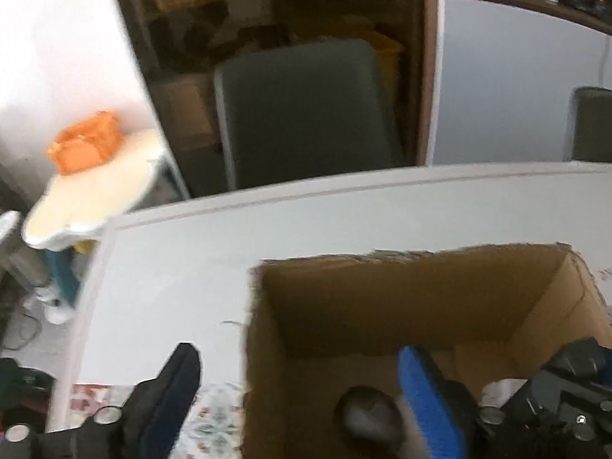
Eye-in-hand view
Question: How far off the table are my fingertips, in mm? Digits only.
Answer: 197

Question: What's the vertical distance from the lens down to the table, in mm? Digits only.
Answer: 319

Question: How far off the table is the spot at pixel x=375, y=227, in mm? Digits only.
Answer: 0

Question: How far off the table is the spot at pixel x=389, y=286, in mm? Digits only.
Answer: 126

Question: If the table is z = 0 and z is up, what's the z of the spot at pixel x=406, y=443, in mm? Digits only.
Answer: 50

